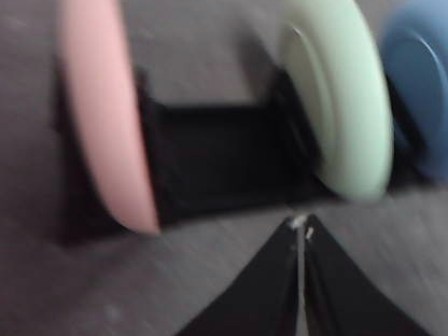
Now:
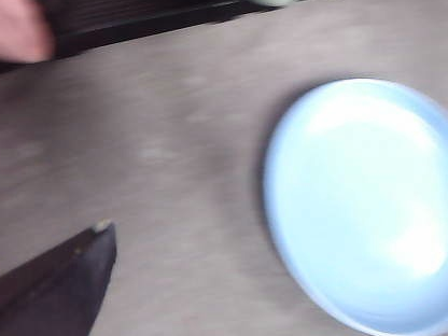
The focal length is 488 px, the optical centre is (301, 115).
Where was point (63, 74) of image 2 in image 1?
[160, 244]
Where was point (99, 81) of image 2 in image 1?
[189, 255]
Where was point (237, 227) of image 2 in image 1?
out of view
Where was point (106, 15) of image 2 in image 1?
[205, 196]
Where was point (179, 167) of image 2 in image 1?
out of view
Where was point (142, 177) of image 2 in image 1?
out of view
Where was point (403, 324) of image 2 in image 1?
out of view
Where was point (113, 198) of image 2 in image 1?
out of view
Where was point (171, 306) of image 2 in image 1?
out of view
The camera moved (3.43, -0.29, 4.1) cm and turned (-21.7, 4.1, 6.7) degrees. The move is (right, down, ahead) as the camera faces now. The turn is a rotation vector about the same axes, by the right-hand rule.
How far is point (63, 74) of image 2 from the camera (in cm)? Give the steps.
Match in image 1: (160, 244)
Lens distortion: small
With the camera's turn undone = (160, 244) rotated by (21.7, -4.1, -6.7) degrees = (132, 75)
Disparity in x = 132 − 63 = 69 px
Pixels from centre = 132 − 301 = -169 px
Depth = (focal length × move right − pixels from centre × move ahead) ÷ disparity = (488 × 3.43 − (-169) × 4.1) ÷ 69 = (1673.84 − (-692.9)) ÷ 69 = 2366.74 ÷ 69 = 34.3 cm
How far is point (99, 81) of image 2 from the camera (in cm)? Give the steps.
Match in image 1: (189, 255)
Lens distortion: small
With the camera's turn undone = (189, 255) rotated by (21.7, -4.1, -6.7) degrees = (163, 81)
Disparity in x = 163 − 99 = 64 px
Pixels from centre = 163 − 301 = -138 px
Depth = (focal length × move right − pixels from centre × move ahead) ÷ disparity = (488 × 3.43 − (-138) × 4.1) ÷ 64 = (1673.84 − (-565.8)) ÷ 64 = 2239.64 ÷ 64 = 35.0 cm
